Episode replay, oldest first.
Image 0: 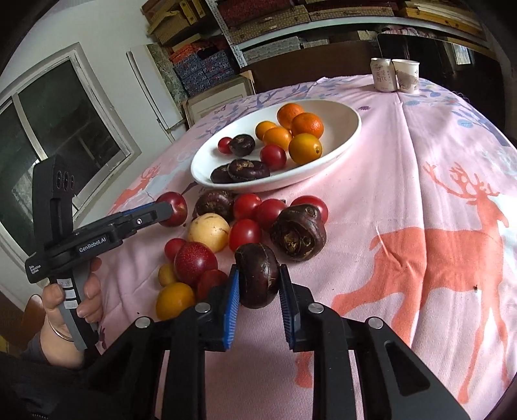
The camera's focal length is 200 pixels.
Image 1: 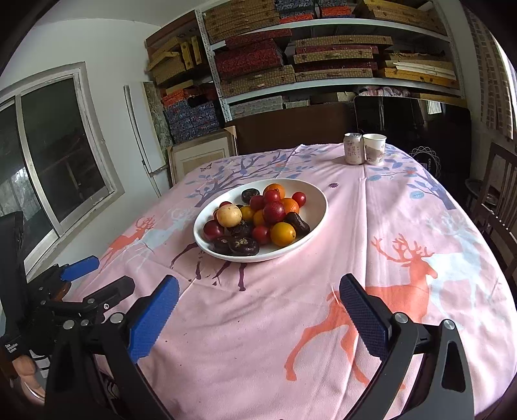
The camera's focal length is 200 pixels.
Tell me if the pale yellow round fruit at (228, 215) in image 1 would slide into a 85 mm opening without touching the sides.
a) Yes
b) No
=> a
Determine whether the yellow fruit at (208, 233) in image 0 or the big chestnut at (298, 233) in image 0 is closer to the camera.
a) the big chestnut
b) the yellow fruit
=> a
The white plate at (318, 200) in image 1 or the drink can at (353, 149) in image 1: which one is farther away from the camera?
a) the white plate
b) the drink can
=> b
